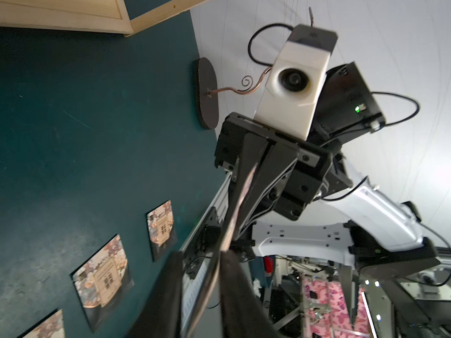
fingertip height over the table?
234mm
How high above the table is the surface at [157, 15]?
85mm
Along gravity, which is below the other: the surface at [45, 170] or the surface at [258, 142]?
the surface at [45, 170]
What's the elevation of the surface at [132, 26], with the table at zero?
25mm
